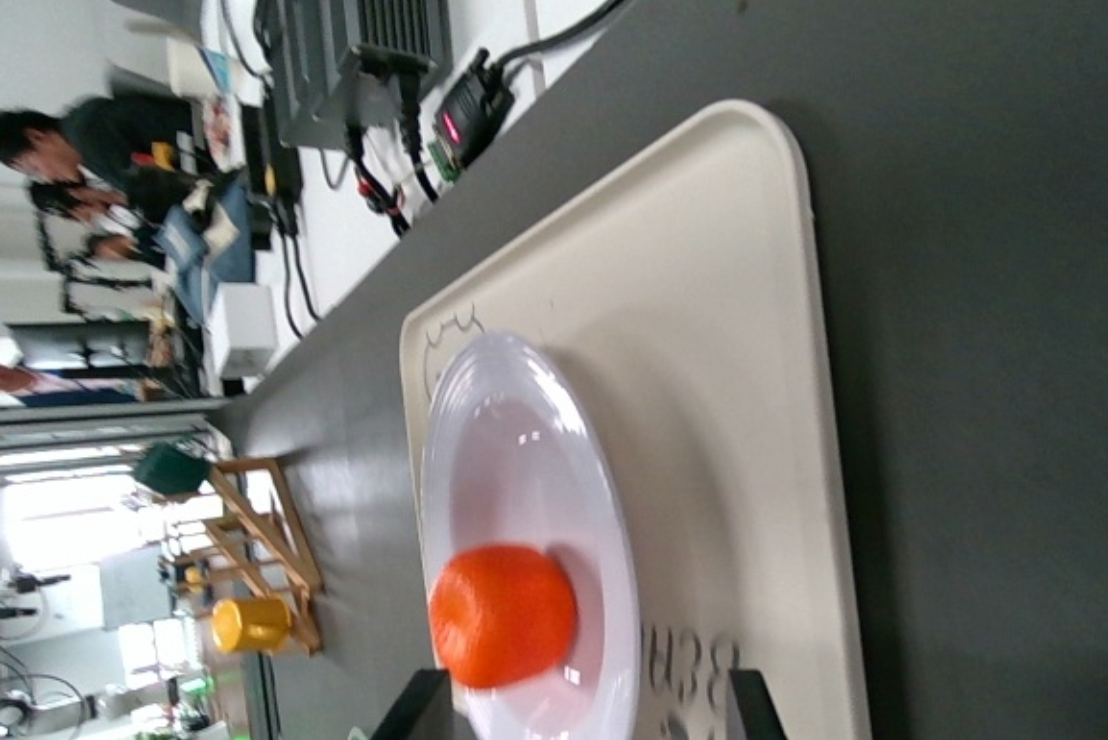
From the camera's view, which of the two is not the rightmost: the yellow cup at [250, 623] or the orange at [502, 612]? the yellow cup
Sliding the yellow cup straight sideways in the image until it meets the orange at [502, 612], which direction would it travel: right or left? right
